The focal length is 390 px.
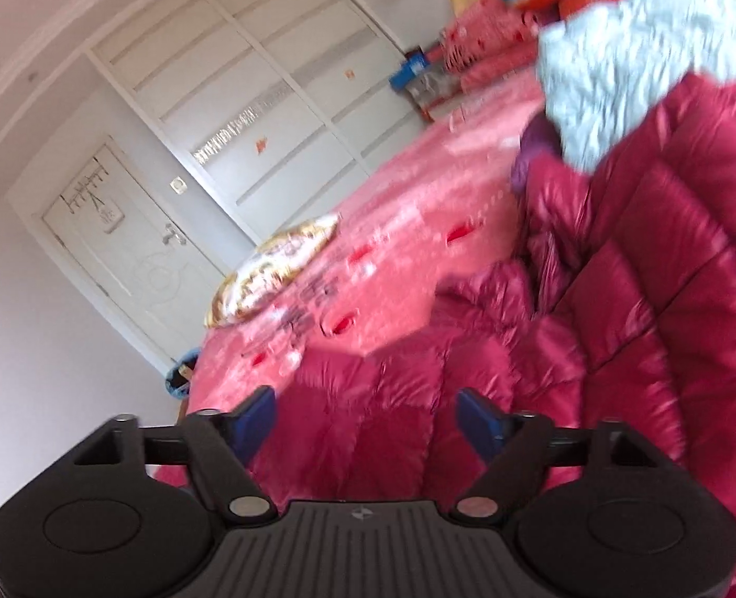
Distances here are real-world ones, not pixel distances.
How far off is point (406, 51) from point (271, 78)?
888 mm

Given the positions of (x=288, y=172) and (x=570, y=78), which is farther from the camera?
(x=288, y=172)

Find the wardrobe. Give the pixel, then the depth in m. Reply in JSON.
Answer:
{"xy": [262, 94], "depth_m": 2.064}

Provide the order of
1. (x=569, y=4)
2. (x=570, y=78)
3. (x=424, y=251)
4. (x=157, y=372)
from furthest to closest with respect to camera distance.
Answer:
(x=157, y=372)
(x=569, y=4)
(x=424, y=251)
(x=570, y=78)

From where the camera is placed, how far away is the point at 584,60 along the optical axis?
0.224 metres

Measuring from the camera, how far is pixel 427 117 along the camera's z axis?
2.247 metres

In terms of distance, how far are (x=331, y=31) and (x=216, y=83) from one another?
80.8 cm

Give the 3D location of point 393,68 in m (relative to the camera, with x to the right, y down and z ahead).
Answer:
(0.154, -1.501, 2.224)

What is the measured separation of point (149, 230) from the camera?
90.33 inches

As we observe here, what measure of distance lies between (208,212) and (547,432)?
2.613 meters

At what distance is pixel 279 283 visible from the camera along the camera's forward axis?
0.865 metres

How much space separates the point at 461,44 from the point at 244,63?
1.418m

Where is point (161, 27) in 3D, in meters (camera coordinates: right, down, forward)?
(-1.358, -1.776, 1.803)

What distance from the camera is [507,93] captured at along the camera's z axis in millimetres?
1021

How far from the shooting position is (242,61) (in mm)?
1994

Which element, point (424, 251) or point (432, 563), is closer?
point (432, 563)

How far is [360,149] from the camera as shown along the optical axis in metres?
2.274

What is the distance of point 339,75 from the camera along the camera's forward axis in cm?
215.9
